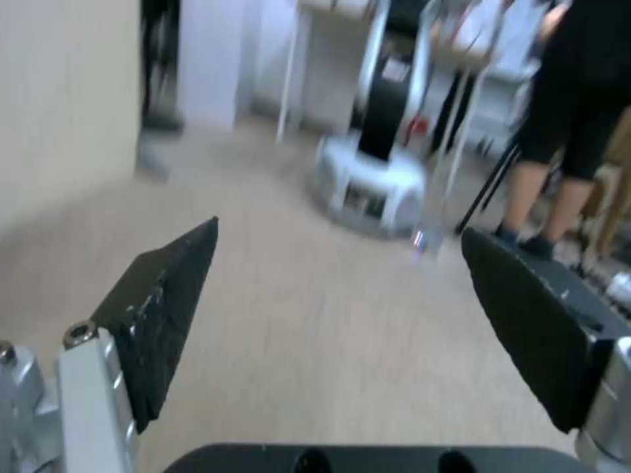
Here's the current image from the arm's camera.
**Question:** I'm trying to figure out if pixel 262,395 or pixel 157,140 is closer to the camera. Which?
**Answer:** Pixel 262,395

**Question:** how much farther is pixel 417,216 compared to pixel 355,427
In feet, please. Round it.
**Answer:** 3 feet

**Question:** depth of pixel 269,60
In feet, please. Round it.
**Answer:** 9 feet

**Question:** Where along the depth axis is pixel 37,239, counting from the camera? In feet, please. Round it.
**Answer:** 3 feet

